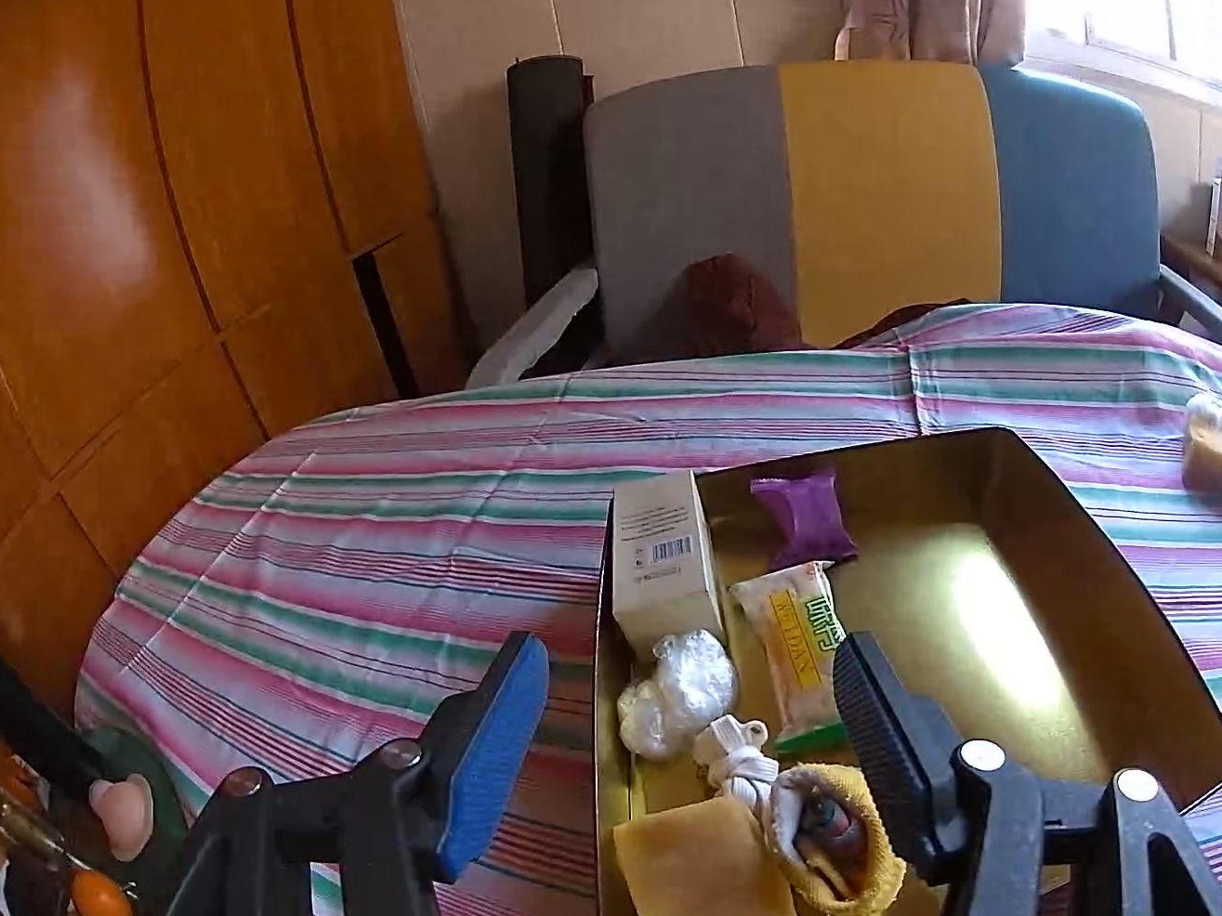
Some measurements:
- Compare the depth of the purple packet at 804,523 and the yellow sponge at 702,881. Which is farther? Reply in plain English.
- In this photo, of the purple packet at 804,523 and the yellow sponge at 702,881, the more distant one is the purple packet.
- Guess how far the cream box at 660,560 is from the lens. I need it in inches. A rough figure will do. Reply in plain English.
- Looking through the camera, the cream box at 660,560 is about 12 inches away.
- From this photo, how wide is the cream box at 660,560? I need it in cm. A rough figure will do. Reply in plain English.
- The cream box at 660,560 measures 6 centimetres across.
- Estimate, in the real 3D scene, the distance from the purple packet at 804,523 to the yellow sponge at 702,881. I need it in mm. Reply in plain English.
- The distance from the purple packet at 804,523 to the yellow sponge at 702,881 is 214 millimetres.
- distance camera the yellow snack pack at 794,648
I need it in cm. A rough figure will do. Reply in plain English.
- The yellow snack pack at 794,648 lies at roughly 28 centimetres from the camera.
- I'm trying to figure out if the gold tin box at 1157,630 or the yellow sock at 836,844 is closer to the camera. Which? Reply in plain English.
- Of the gold tin box at 1157,630 and the yellow sock at 836,844, the shallower in depth is the yellow sock.
